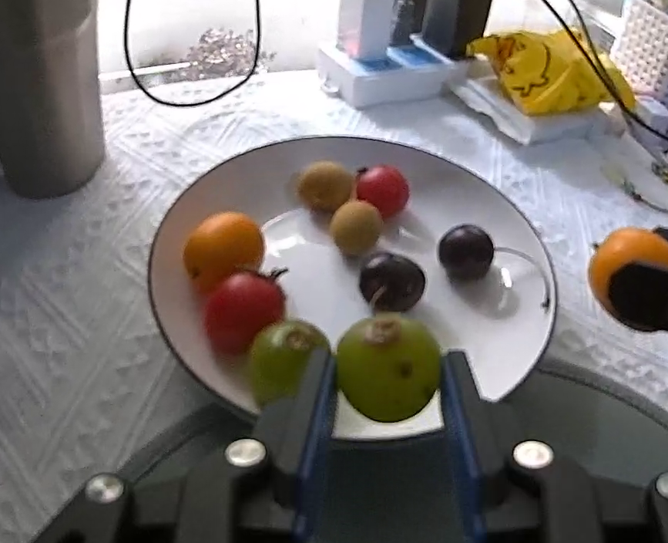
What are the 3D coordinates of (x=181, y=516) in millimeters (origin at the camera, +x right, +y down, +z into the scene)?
(-25, 39, 65)

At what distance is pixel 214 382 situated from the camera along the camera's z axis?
0.152 metres

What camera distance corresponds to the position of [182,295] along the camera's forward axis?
0.599 ft

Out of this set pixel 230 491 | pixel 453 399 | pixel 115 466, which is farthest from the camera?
pixel 115 466

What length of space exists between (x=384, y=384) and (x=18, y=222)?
0.779 ft

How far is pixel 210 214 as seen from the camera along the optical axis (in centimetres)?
22.1

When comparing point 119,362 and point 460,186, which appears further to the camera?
point 460,186

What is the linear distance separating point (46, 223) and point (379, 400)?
220 mm

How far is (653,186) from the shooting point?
305mm

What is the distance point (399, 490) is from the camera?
0.522 feet

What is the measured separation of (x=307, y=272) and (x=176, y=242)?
6.2 centimetres

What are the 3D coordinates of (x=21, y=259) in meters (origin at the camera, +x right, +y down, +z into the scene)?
(-0.169, -0.004, 0.214)

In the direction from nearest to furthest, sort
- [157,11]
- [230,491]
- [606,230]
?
1. [230,491]
2. [606,230]
3. [157,11]

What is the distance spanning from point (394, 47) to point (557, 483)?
37.0 cm

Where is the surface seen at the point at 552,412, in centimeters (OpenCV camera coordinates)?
(9.3, 6.2, 18.2)

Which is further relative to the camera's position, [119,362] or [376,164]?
[376,164]

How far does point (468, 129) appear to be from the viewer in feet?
1.085

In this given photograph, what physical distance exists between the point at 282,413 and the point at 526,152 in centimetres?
29.2

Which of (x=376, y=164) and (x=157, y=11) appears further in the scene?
(x=157, y=11)

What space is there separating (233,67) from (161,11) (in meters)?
0.445

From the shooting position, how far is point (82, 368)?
18.1 cm

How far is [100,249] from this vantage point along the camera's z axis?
0.226 metres

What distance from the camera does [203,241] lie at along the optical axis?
0.618 feet
